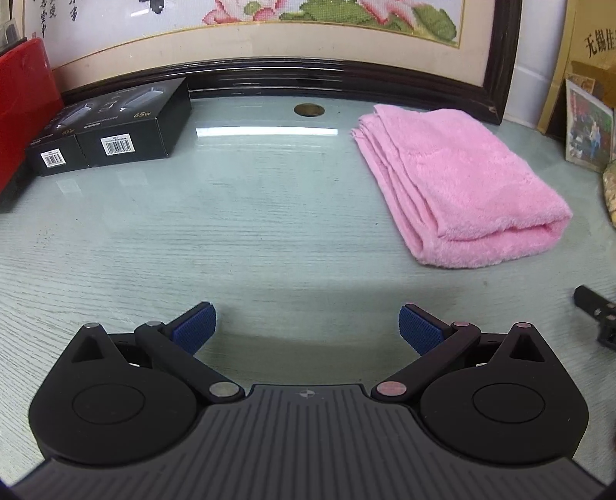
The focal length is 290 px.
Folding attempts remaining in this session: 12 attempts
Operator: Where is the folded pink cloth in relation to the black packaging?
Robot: To its right
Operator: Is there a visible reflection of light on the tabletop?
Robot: Yes, a bright strip of light is reflected near the back of the tabletop.
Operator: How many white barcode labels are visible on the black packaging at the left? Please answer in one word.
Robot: Two
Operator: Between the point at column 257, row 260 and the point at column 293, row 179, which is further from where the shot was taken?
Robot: the point at column 293, row 179
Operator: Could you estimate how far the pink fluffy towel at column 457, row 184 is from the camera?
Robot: 0.198 meters
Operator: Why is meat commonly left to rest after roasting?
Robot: Resting allows the juices to redistribute, so that fewer are lost when the meat is carved.
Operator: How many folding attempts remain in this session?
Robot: There are 12 attempts remaining in this session.
